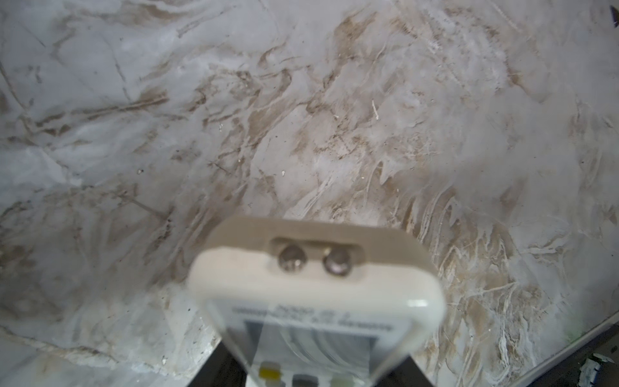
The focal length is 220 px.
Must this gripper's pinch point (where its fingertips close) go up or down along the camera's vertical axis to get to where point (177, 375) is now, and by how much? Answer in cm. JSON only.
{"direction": "down", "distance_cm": 6.4}

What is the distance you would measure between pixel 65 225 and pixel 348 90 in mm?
237

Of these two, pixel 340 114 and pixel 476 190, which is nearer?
pixel 340 114

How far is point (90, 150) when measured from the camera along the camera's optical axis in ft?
0.48

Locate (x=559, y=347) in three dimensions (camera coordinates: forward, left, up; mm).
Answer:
(273, -321, -169)

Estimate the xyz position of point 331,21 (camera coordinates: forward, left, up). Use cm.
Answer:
(20.4, -2.4, 16.0)

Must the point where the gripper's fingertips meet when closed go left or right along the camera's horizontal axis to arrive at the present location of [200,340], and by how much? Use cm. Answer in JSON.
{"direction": "left", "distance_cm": 7.6}

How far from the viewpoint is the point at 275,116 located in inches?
7.25

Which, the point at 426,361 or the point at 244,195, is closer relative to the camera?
the point at 244,195

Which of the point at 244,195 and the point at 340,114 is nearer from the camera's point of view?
the point at 244,195

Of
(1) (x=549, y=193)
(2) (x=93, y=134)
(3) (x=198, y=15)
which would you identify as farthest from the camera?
(1) (x=549, y=193)

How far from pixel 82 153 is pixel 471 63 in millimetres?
380

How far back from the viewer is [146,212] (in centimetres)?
15.4

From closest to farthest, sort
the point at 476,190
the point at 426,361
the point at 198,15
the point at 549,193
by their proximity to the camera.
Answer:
the point at 198,15 < the point at 426,361 < the point at 476,190 < the point at 549,193

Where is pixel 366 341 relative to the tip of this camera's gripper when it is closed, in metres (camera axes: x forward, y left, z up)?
(-0.049, -0.014, 0.024)

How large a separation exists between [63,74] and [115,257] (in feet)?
0.39

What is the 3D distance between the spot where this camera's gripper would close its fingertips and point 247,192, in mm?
110

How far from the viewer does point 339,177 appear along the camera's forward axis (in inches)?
7.81

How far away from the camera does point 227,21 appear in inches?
6.98

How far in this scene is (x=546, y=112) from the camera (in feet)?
0.95

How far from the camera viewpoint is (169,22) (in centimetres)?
16.5

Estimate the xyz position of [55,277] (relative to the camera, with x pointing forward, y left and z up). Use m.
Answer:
(0.139, 0.160, -0.044)

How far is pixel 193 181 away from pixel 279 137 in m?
0.07

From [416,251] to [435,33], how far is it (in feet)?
0.98

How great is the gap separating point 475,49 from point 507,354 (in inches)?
13.08

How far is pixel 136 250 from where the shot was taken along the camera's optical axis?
15.2 centimetres

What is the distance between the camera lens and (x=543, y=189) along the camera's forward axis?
0.917ft
